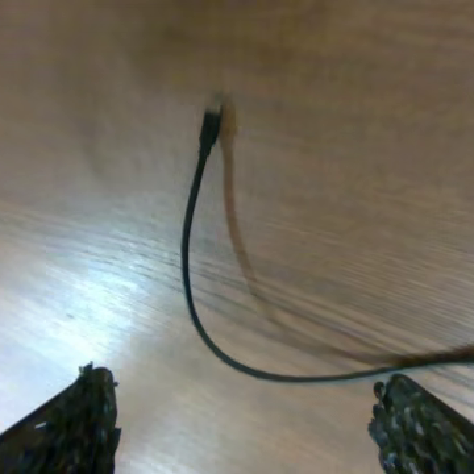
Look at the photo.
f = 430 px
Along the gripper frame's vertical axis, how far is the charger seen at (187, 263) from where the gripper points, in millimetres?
down: 58
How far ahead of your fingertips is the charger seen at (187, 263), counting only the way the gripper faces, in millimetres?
167
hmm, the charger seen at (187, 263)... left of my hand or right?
left
